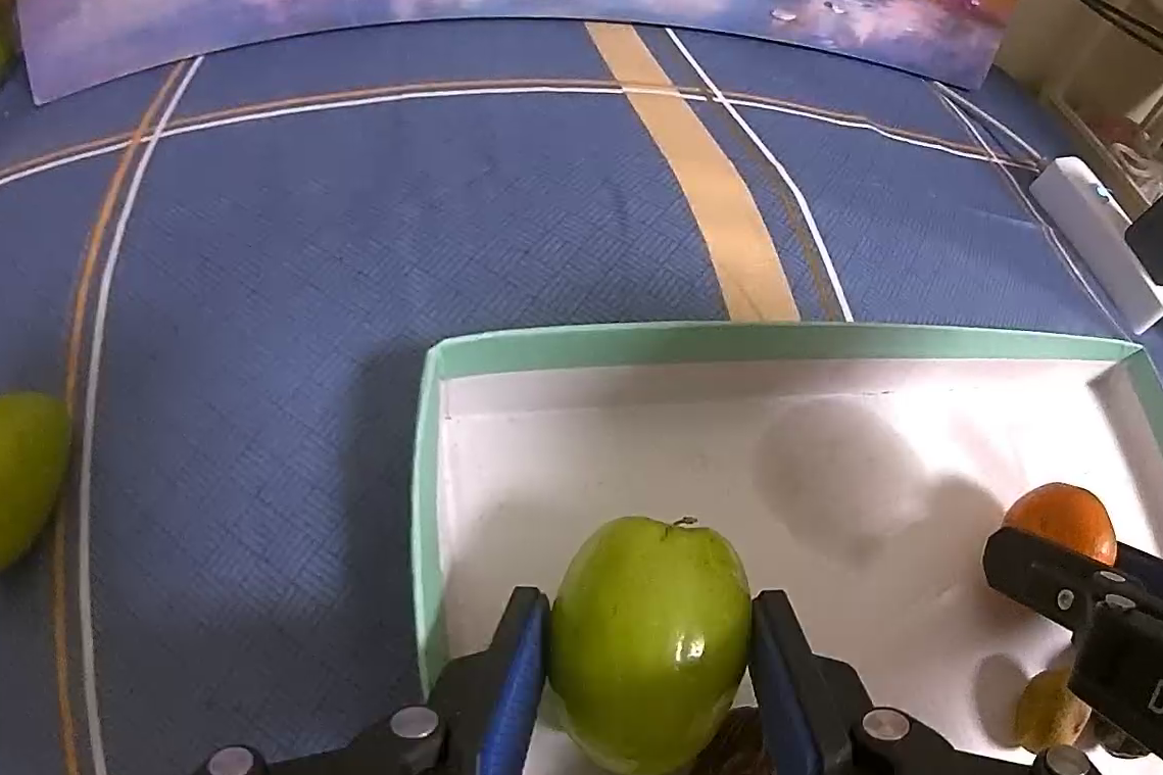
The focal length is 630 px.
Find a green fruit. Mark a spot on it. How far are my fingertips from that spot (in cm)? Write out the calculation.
Where the fingertips would meet: pixel (638, 601), depth ≈ 13.1 cm
Green fruit: pixel (650, 612), depth ≈ 10.3 cm
Ahead = object depth - fingertip depth = 10.3 - 13.1 = -2.8 cm
Right of the fingertips ≈ 0.2 cm
Down from the fingertips ≈ -0.6 cm
Straight-line distance = sqrt(ahead^2 + right^2 + down^2) = sqrt((-2.8)^2 + 0.2^2 + (-0.6)^2) = 2.9 cm
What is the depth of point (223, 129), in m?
0.175
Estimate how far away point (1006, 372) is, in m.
0.203
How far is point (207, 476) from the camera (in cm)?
12.7
